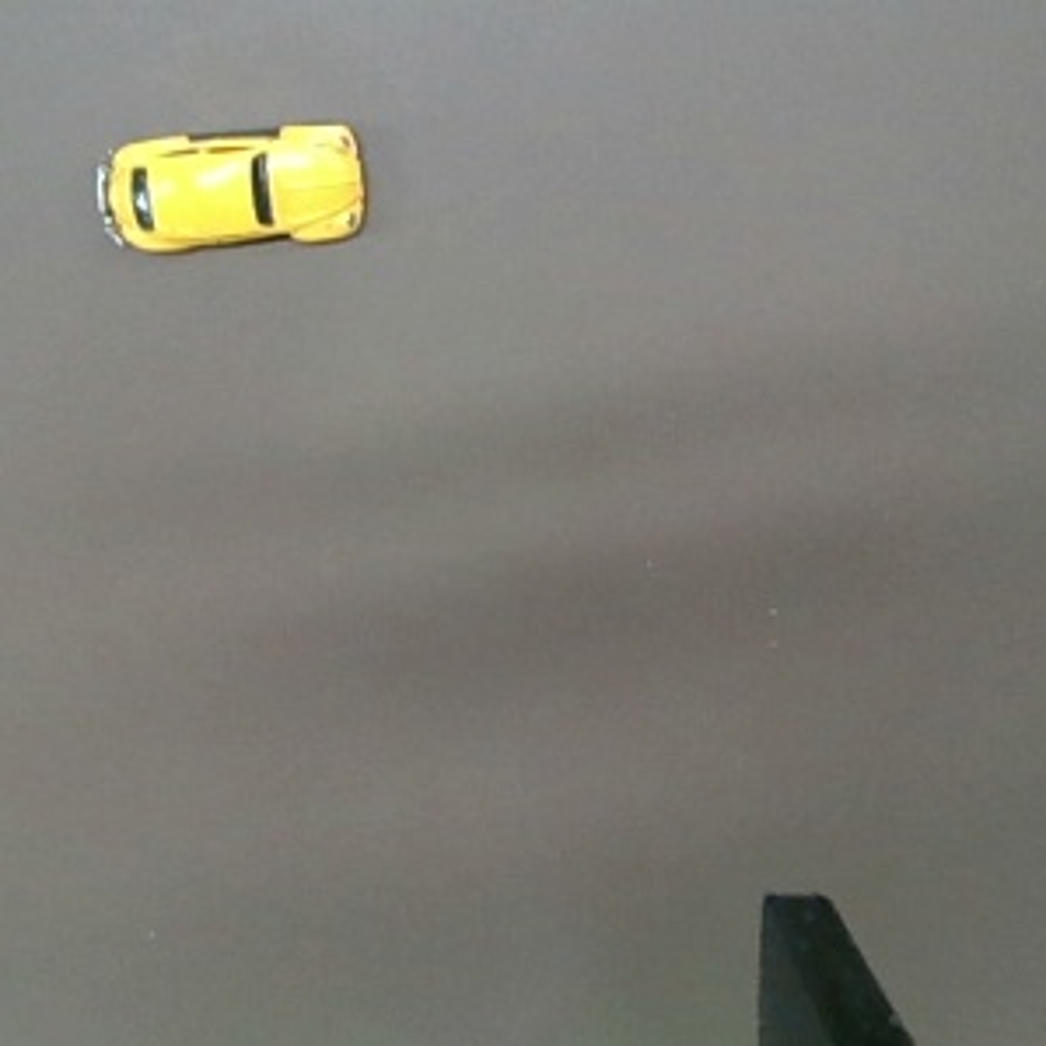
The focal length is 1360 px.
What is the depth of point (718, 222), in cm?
57.2
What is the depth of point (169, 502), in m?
0.612
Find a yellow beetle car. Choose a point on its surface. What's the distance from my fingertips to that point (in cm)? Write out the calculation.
Where the fingertips would meet: pixel (366, 919), depth ≈ 16.4 cm
Yellow beetle car: pixel (225, 183), depth ≈ 54.2 cm
Ahead = object depth − fingertip depth = 54.2 − 16.4 = 37.8 cm
Right of the fingertips ≈ -8.0 cm
Down from the fingertips ≈ -15.1 cm
Total distance = √(ahead² + right² + down²) = √(37.8² + (-8.0)² + (-15.1)²) = 41.5 cm
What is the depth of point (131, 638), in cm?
62.8
